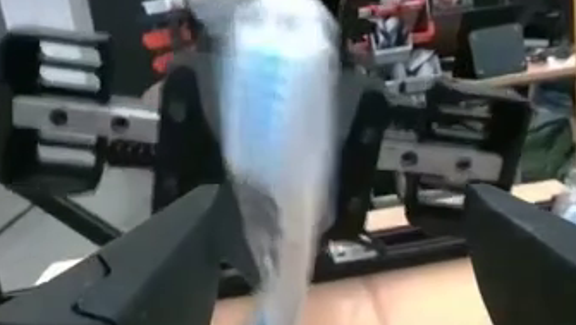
**From the camera's point of view, how much farther is pixel <21, 61> than pixel <289, 215>?**
6.7 cm

**Is pixel <76, 229> nearer the camera than pixel <437, 50> is?**
yes

**How far from the camera would you say pixel <406, 9> is?**
213.7 cm

**Where along the depth axis is pixel <552, 238>, counting from the camera?**
8.1 cm

**how far away is pixel <26, 181> from the camera in this shot**
19.6 cm

**Estimate how far pixel <552, 238> lies from pixel <76, 229> in the physical scene.**
59.2 cm

